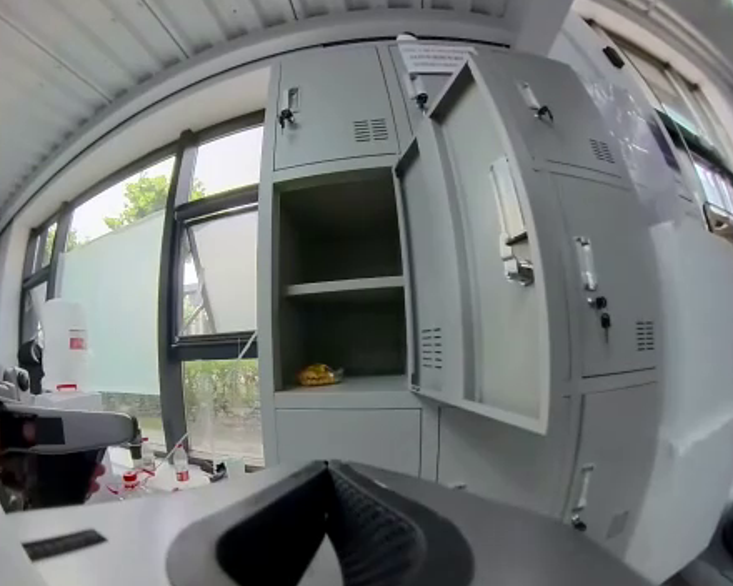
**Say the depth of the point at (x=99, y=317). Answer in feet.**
Roughly 4.2 ft from the viewpoint.

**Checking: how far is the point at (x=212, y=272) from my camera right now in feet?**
Somewhere near 4.2 ft.

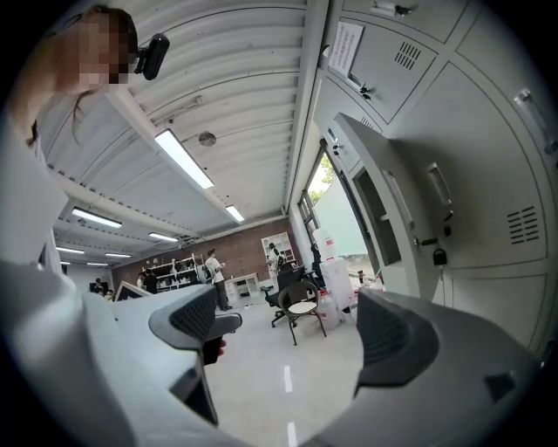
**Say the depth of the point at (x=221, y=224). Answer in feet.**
Roughly 15.7 ft from the viewpoint.

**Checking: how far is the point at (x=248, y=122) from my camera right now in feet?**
Somewhere near 5.0 ft.

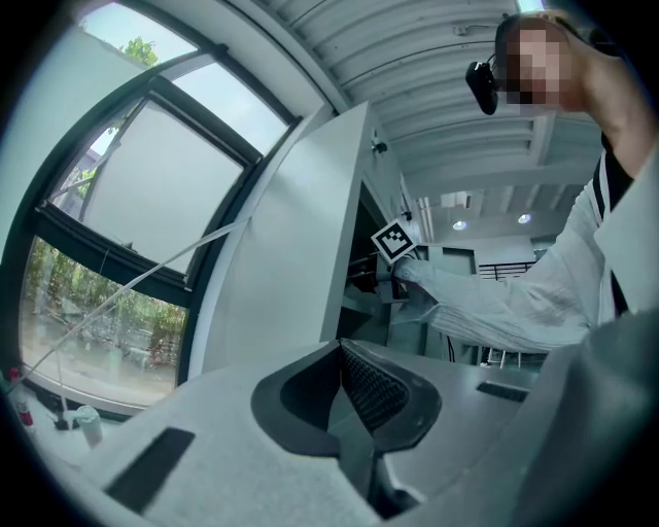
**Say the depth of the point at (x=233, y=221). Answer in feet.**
Roughly 2.2 ft from the viewpoint.

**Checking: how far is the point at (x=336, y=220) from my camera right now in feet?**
Somewhere near 0.7 ft.

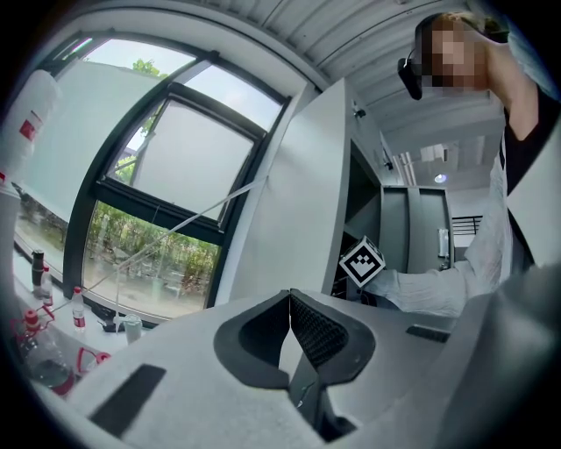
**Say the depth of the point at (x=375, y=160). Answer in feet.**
Roughly 1.3 ft from the viewpoint.

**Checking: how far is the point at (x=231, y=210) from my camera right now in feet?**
Somewhere near 2.6 ft.

